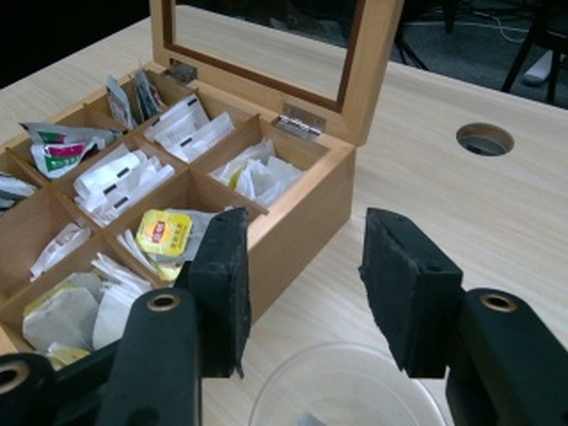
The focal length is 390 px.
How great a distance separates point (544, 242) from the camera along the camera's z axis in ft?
0.94

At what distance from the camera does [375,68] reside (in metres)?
0.23

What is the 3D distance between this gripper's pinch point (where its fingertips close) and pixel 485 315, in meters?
0.06

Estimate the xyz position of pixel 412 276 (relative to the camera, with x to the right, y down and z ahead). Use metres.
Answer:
(0.023, 0.011, 0.071)

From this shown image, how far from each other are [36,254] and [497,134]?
1.359 ft

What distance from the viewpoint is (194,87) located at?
1.068 feet

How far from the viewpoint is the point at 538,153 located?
0.35m

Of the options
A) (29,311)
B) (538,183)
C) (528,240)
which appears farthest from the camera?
(538,183)

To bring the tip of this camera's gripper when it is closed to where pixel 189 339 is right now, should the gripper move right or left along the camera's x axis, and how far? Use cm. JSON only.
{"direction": "left", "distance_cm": 2.0}

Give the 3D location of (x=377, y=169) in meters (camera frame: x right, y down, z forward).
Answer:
(0.084, -0.039, 0.350)

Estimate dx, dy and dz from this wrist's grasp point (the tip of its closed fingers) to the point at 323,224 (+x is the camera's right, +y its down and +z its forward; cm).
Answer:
(2.3, 0.2, 16.4)

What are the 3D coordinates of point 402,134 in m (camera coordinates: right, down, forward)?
(0.115, -0.077, 0.381)

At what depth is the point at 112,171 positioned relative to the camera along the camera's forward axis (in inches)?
10.96

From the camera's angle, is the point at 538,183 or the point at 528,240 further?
the point at 538,183

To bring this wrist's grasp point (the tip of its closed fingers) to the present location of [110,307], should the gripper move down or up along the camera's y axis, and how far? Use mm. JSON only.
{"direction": "down", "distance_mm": 46}

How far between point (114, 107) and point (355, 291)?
0.25 meters

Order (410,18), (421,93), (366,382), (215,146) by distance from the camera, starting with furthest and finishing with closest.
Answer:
(410,18) → (421,93) → (215,146) → (366,382)

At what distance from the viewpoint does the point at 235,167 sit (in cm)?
27.3

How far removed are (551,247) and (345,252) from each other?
14.7cm

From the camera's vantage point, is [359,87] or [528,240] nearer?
[359,87]

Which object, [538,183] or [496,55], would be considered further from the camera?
[496,55]

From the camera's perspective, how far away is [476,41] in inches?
66.69

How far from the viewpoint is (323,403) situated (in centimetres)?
15.1

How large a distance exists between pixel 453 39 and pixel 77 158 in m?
1.84

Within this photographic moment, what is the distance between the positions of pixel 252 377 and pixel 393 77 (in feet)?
1.20

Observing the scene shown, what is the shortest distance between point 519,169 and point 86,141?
0.36 m

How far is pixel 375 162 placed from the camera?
1.171 ft
